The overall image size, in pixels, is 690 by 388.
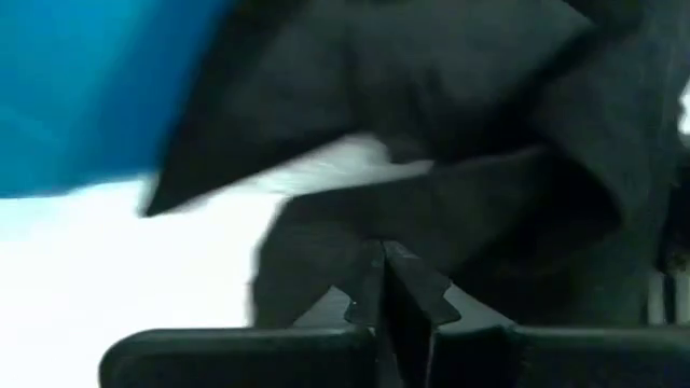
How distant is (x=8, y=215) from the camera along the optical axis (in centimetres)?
17.6

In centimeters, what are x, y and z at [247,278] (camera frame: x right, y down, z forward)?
(-5.4, 4.3, 18.1)

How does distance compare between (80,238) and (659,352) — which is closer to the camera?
(659,352)

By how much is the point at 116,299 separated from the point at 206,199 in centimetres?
6.8

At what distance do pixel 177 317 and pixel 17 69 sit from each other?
12.5 cm

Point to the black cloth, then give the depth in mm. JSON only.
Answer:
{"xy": [485, 162], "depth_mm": 139}

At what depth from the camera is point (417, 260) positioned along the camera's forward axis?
3.53 inches

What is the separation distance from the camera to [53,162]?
115mm

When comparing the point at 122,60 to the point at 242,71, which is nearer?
the point at 122,60

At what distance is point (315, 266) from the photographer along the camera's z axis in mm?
166

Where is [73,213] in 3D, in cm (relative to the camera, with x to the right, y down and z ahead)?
(-14.3, 1.0, 17.8)

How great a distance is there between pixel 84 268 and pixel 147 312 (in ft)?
0.13

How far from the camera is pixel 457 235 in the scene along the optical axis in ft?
0.47

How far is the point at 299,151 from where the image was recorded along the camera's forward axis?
0.17 meters

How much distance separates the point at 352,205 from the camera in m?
0.16

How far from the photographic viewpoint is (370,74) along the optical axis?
0.15 m

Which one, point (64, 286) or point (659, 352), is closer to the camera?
point (659, 352)

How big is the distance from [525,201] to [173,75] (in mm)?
158
